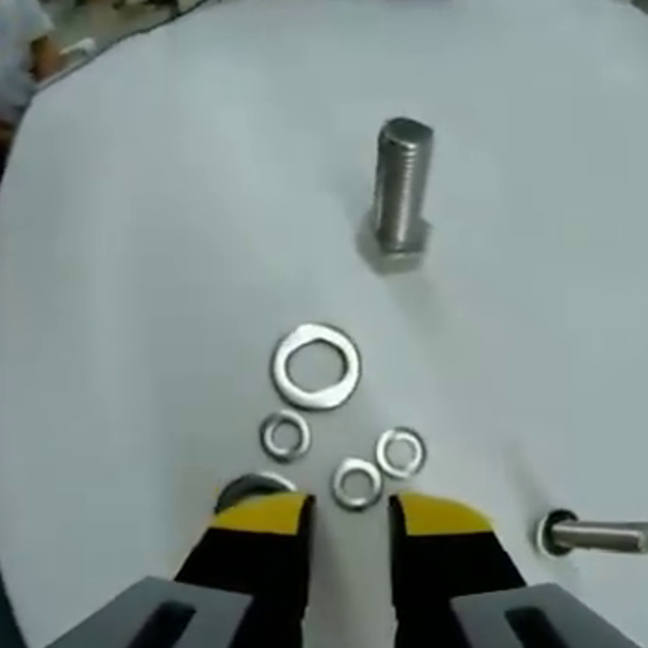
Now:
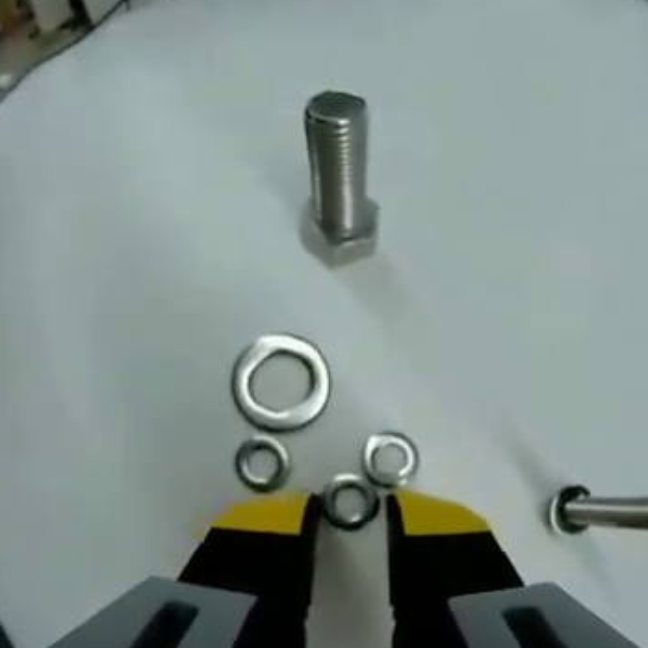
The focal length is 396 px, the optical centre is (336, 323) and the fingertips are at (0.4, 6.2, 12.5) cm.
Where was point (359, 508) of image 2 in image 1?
[365, 492]
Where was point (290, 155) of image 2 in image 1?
[358, 167]
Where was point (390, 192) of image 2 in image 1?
[445, 215]
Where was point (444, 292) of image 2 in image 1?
[476, 313]
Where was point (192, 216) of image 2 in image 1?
[259, 207]
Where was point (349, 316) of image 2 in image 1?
[388, 321]
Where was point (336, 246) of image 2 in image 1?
[387, 255]
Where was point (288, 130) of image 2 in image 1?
[360, 145]
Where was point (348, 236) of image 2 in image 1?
[399, 249]
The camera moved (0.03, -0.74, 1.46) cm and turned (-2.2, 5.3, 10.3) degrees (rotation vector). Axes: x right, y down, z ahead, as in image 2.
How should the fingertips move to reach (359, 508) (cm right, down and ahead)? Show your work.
Same point in image 1: (365, 492)
Lens distortion: too large to triangulate
Depth: about 11.9 cm
Right of the camera: about 0.7 cm
Down from the camera: about 6.0 cm
From the fingertips = (right, down, depth) - fingertips = (0.7, 6.0, 11.9) - (0.4, 6.2, 12.5) = (0.3, -0.2, -0.6) cm
If I closed now, would that point be between the fingertips? yes
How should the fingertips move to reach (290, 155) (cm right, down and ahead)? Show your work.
Same point in image 1: (358, 167)
Lens distortion: small
Corrected for the turn = (358, 167) rotated by (2.2, -5.3, -10.3) degrees = (291, 151)
Parallax in y = 151 - 155 = -4 px, too small to triangulate
Depth: about 17.9 cm
Right of the camera: about -2.2 cm
Down from the camera: about -8.2 cm
From the fingertips = (right, down, depth) - fingertips = (-2.2, -8.2, 17.9) - (0.4, 6.2, 12.5) = (-2.6, -14.4, 5.4) cm
If I closed now, would that point be between the fingertips? no
